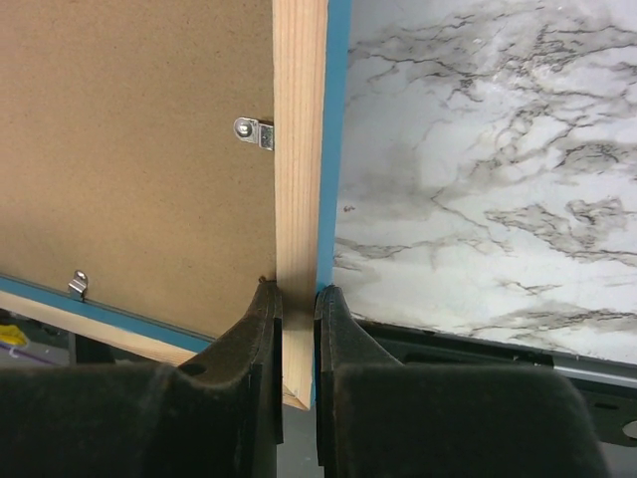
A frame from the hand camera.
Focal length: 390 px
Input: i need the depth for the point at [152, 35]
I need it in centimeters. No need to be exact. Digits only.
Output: 12
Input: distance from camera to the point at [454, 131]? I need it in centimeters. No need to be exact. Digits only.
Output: 20
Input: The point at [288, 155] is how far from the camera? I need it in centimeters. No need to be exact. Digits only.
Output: 11
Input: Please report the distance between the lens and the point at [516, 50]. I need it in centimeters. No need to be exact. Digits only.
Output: 17
